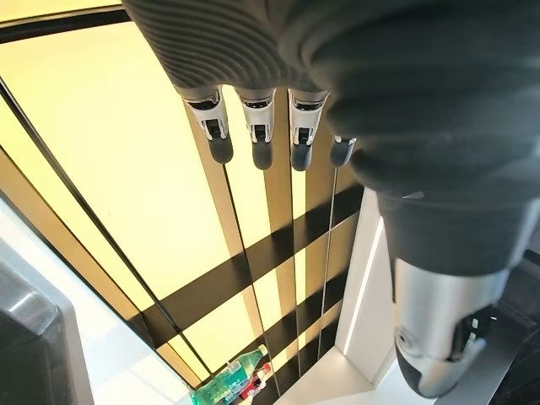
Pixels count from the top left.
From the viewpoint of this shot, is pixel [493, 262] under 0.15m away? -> yes
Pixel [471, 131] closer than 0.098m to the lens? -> yes
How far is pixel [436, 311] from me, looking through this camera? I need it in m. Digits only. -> 0.085
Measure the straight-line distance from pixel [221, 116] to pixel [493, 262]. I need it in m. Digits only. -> 0.123
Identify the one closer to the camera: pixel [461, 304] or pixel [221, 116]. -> pixel [461, 304]
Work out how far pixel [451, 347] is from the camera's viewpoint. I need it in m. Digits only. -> 0.092
